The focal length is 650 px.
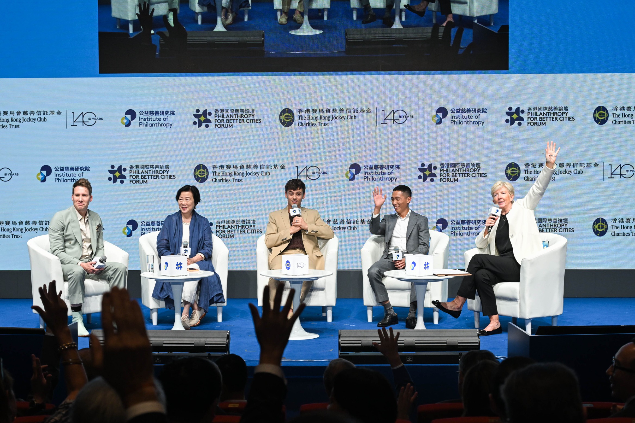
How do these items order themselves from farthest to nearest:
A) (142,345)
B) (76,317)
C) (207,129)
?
(207,129), (76,317), (142,345)

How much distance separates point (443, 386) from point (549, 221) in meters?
4.39

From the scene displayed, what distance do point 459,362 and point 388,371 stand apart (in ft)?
1.22

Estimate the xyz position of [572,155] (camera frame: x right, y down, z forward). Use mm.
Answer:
(2736, -601, 7010)

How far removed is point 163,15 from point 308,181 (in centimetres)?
238

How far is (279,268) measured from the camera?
6.03m

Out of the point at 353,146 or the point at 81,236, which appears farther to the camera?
the point at 353,146

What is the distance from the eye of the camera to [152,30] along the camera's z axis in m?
6.99

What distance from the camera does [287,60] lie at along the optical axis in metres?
6.99

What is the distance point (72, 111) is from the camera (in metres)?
6.98

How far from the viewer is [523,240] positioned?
227 inches

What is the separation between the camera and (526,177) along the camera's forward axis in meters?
7.01

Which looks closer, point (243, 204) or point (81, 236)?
point (81, 236)

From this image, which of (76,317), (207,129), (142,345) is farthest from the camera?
(207,129)

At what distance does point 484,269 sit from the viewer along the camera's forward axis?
5.68m

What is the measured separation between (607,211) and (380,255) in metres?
2.66

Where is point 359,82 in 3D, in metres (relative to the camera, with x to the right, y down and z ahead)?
(0.46, -1.39, 7.00)

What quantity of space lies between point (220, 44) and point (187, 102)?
72cm

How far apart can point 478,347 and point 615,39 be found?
196 inches

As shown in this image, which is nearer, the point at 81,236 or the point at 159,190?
the point at 81,236

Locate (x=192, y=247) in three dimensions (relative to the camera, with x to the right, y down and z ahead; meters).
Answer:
(-1.17, 0.34, 6.02)

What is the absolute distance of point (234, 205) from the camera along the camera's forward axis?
702cm

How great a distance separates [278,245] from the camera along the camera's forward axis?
6.09 meters
